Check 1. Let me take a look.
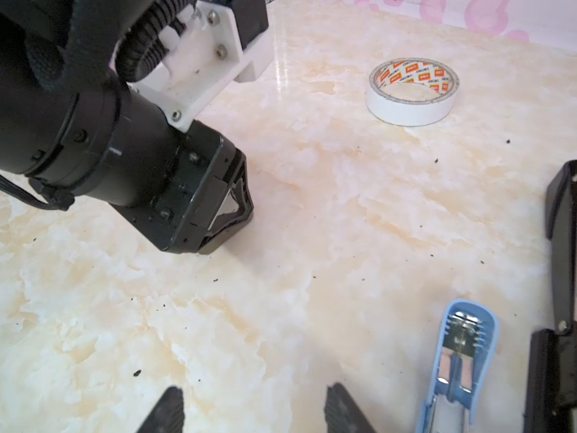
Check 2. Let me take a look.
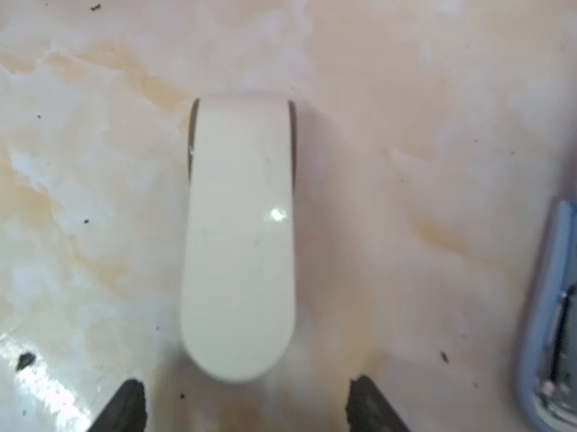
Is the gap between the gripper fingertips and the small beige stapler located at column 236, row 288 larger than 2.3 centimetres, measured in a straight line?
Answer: Yes.
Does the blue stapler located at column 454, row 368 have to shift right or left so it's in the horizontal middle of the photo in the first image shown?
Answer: left
